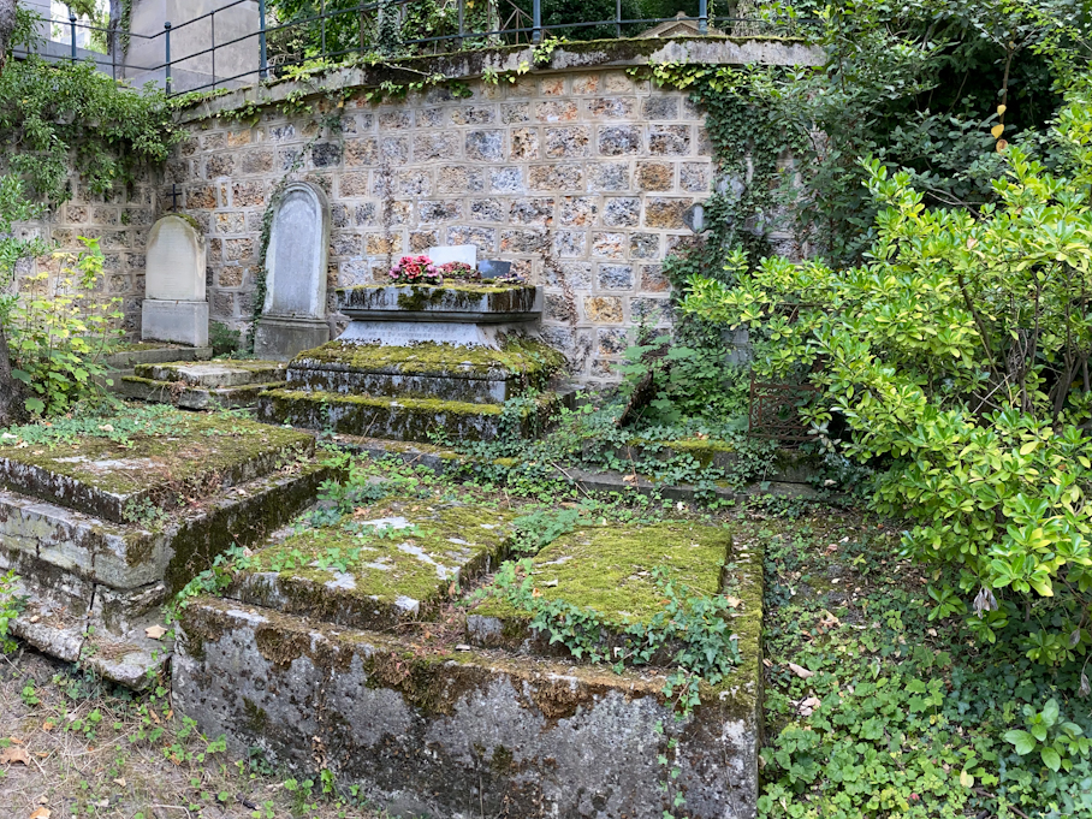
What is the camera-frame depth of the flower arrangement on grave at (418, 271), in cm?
650.8
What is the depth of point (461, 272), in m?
6.781
